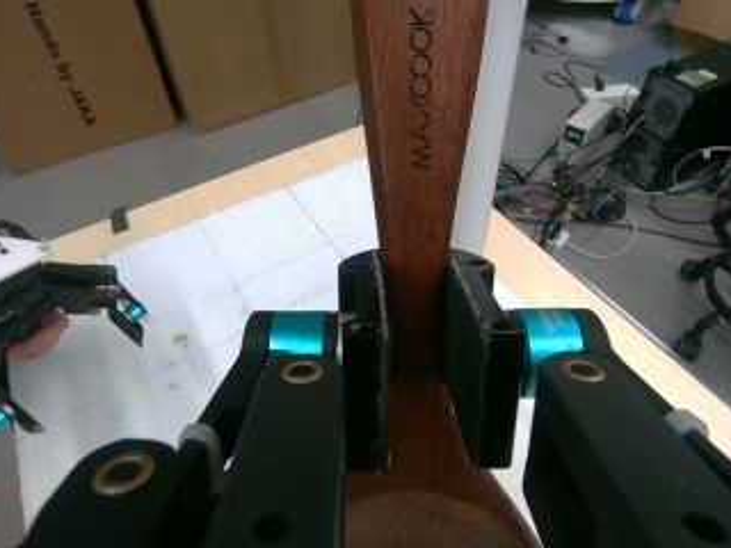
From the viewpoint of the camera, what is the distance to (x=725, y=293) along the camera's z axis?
1.321m

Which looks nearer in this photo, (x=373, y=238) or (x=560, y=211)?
(x=373, y=238)

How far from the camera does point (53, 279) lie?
39.2cm

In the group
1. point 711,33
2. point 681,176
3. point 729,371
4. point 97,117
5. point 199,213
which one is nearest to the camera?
point 199,213

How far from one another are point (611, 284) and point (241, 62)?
147.4 centimetres

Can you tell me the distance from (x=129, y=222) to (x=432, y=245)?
0.674 metres

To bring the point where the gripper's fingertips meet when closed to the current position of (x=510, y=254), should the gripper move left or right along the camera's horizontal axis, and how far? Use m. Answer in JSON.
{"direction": "right", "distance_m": 0.168}

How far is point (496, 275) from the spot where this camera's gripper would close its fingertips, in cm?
49.1

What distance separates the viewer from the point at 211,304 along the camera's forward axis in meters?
0.554

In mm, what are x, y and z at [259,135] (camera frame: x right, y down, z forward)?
(-413, -539, 1928)

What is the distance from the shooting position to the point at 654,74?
139.0 centimetres

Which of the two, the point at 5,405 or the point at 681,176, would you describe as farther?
the point at 681,176

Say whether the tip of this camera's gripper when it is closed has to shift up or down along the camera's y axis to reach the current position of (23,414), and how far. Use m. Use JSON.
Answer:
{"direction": "down", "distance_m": 0.095}

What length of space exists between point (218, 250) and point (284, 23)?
1.510 m

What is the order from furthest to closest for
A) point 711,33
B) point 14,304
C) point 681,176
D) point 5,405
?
1. point 711,33
2. point 681,176
3. point 14,304
4. point 5,405

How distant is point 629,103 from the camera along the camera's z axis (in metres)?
1.808

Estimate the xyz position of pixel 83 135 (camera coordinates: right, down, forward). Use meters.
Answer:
(-1.052, -0.516, 1.830)

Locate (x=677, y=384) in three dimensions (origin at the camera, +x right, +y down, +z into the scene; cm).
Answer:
(29.5, 10.5, 47.0)

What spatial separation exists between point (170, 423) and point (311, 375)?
1.477 feet

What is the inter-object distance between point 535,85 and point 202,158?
1358 millimetres

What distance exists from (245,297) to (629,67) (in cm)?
214.9

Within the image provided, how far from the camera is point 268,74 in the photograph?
1921 millimetres

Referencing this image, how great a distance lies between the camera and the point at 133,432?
457mm

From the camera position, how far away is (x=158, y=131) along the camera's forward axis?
196.3 centimetres

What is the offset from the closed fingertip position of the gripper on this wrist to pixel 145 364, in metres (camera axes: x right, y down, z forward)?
(-0.234, 0.086, 0.395)

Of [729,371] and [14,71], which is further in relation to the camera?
[14,71]

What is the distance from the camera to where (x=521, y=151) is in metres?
1.744
